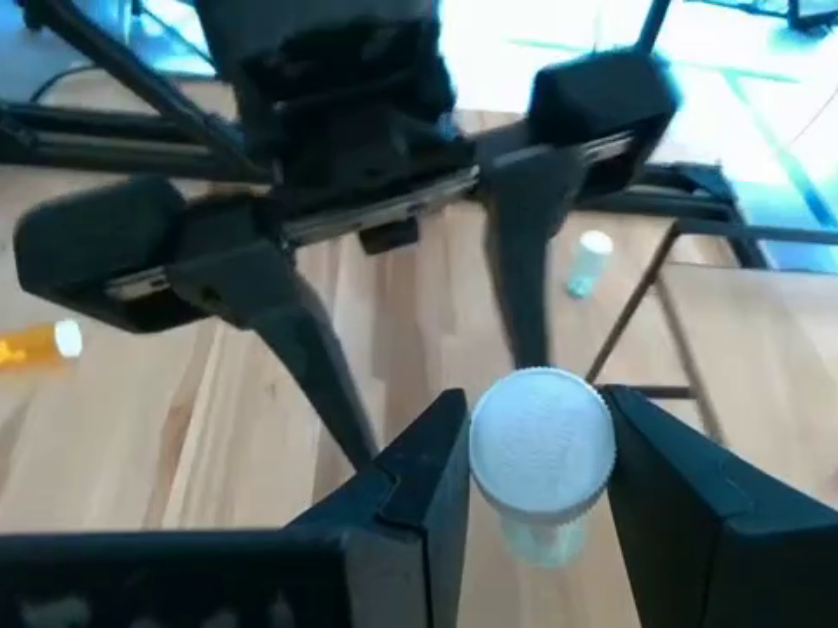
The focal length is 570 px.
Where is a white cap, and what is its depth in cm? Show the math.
Position in the image: (540, 430)
Edges: (542, 368), (542, 522)
Size in the image = 522 - 368 = 154 px
Actual size ≈ 2.5 cm
Depth = focal length * actual size / size in the image = 570 * 2.5 / 154 = 9.3 cm
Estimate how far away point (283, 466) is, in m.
0.377
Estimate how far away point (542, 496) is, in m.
0.090
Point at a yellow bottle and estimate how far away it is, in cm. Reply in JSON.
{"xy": [48, 342], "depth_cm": 38.8}
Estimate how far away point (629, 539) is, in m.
0.086
